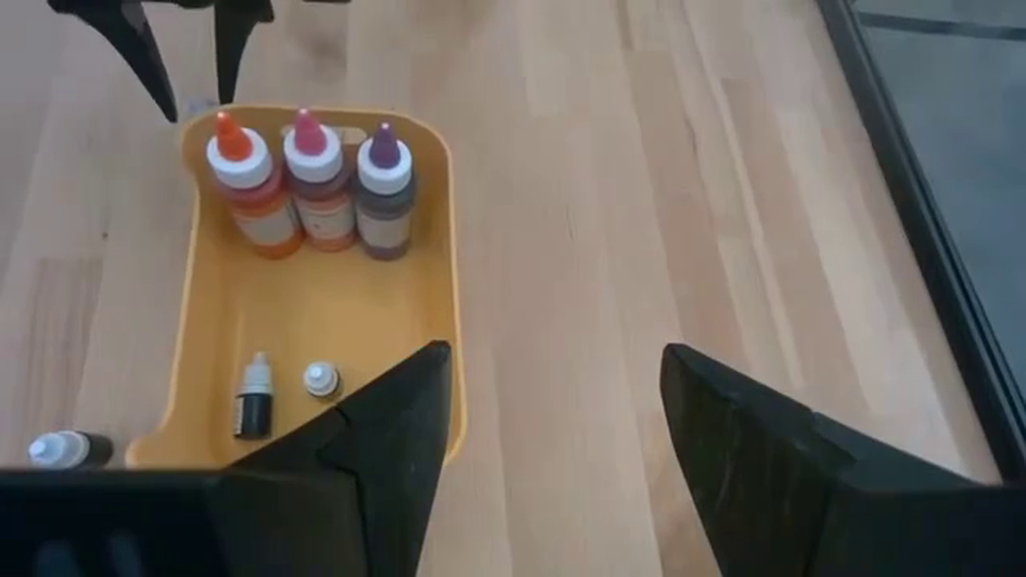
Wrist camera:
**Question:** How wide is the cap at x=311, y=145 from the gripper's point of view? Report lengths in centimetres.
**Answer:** Somewhere near 2.7 centimetres.

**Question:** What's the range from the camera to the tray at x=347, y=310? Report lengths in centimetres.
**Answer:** Its depth is about 33.3 centimetres.

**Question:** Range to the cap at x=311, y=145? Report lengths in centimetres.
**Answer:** Approximately 25.6 centimetres.

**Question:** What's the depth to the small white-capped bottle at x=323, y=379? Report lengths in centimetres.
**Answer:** I'd say 27.8 centimetres.

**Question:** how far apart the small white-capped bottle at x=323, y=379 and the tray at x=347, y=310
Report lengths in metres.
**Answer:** Around 0.065 metres, point to point.

